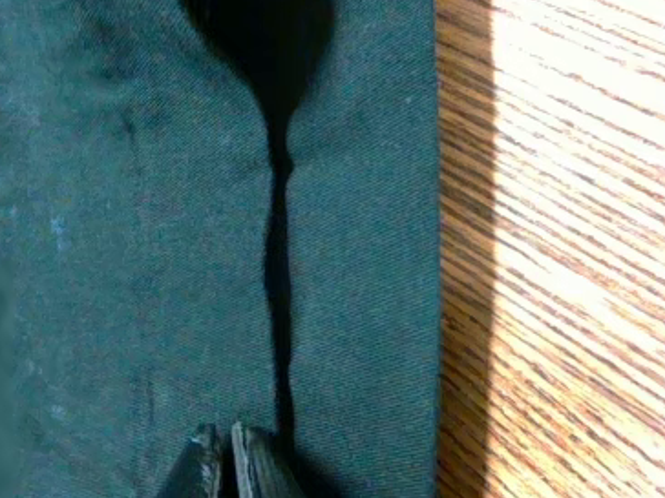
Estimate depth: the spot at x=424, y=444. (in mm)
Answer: roughly 91 mm
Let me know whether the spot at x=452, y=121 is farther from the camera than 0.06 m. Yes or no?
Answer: yes
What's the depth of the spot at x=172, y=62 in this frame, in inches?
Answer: roughly 4.3 in
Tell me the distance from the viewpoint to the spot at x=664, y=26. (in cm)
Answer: roughly 8.8 cm
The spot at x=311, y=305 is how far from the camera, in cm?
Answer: roughly 10.1 cm
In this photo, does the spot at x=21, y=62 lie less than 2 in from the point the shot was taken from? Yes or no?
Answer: no
